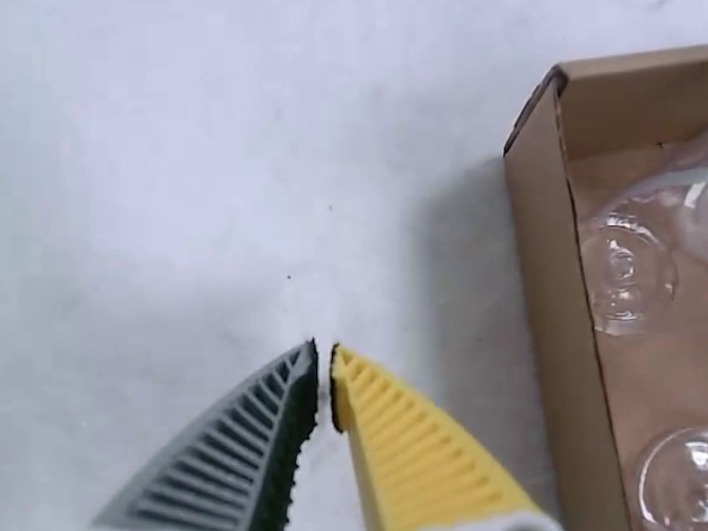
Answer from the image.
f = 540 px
Q1. depth of pixel (410, 11)
(1) 0.10 m
(2) 0.18 m
(3) 0.35 m
A1. 2

Q2. Not the pixel distance, the real one: how far is pixel (304, 396) from pixel (315, 474)?
(1) 0.06 m
(2) 0.03 m
A2. 1

Q3. Looking at this photo, is pixel (207, 450) farther from the camera than pixel (131, 227)?
(1) No
(2) Yes
A3. 1

Q4. Out of pixel (315, 474) and pixel (304, 396), which is closer in?
(1) pixel (315, 474)
(2) pixel (304, 396)
A4. 2

Q5. How far off is pixel (97, 82) from whoever took this picture?
(1) 0.18 m
(2) 0.28 m
A5. 1

Q6. Range to pixel (531, 277)?
(1) 0.16 m
(2) 0.24 m
A6. 1

